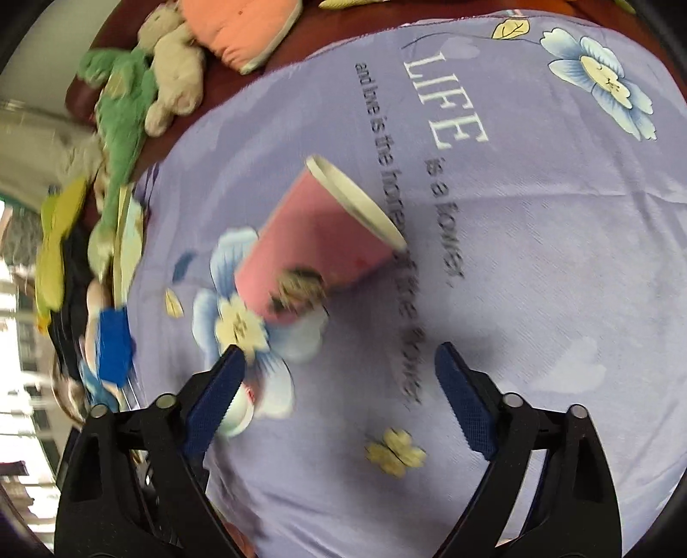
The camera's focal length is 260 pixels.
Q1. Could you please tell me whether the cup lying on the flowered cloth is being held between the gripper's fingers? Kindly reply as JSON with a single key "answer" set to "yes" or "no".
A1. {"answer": "no"}

Q2. Figure out the depth difference between the spot at (341,425) and the closer spot at (338,241)
Give it in mm. Use a full sentence.
A2. Relative to the spot at (338,241), the spot at (341,425) is further back by 50 mm.

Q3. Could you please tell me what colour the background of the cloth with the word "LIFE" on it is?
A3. Bluish purple

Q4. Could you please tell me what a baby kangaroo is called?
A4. A baby kangaroo is called a joey.

Q5. Which one is deeper in the image, the spot at (530,267) or the spot at (206,204)? Use a full sentence.
A5. Of the spot at (206,204) and the spot at (530,267), the one with the larger depth is the spot at (206,204).

Q6. In this image, is the pink paper cup seen at (318,241) over 50 mm away from the camera? (Y/N)
A6. Y

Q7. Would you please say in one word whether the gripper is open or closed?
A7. Open

